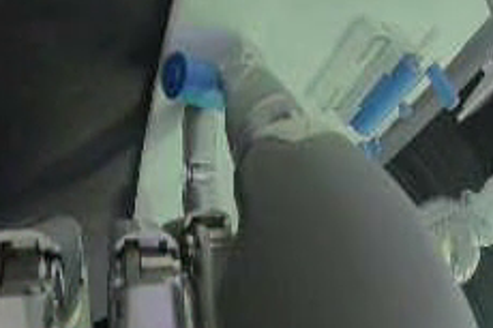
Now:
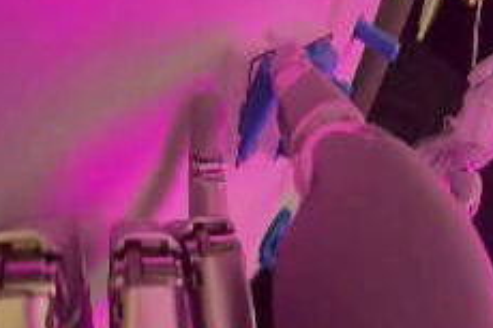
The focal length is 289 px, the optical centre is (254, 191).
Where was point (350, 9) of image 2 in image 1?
[435, 47]
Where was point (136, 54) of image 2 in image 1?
out of view
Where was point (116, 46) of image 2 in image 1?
out of view
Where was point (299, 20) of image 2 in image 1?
[403, 28]
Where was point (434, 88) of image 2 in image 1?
[454, 171]
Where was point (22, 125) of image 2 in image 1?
out of view
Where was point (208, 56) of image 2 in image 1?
[351, 8]
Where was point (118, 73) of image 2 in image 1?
out of view
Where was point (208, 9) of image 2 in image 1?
out of view
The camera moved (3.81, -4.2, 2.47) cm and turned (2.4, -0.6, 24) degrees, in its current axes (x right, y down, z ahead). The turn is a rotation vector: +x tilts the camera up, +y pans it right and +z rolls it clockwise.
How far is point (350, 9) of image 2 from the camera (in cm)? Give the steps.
Match in image 1: (435, 47)
Lens distortion: too large to triangulate
Estimated depth ≈ 22.0 cm
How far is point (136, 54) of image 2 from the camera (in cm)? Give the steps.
Match in image 1: out of view, so can't triangulate
Estimated depth ≈ 8.8 cm
